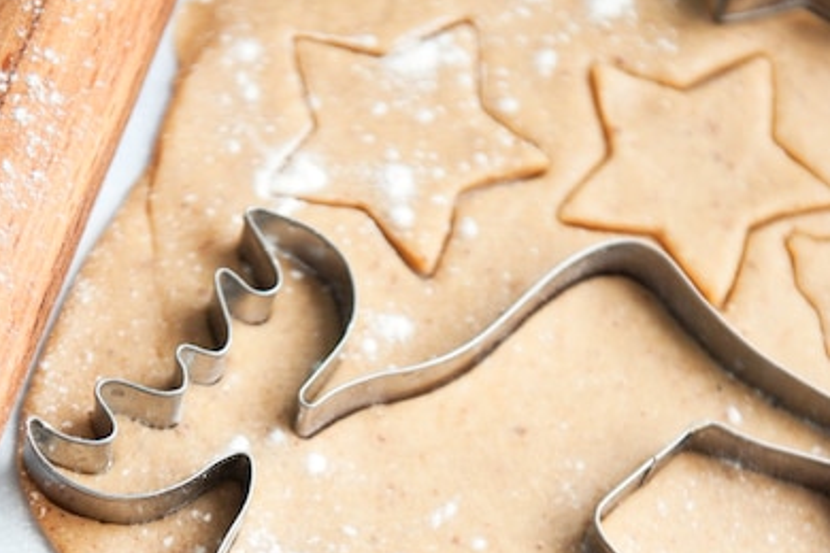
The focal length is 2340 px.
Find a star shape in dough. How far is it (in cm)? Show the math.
Position in the image: (401, 137)
Edges: (309, 109), (539, 173)
Span in pixels = √((539 - 309)² + (173 - 109)²) = 239 px
Actual span ≈ 5.2 cm
Distance from the camera = focal length × actual span / span in pixels = 2340 × 5.2 / 239 = 50.9 cm
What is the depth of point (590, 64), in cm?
52.6
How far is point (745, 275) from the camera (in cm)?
50.9
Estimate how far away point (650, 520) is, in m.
0.483
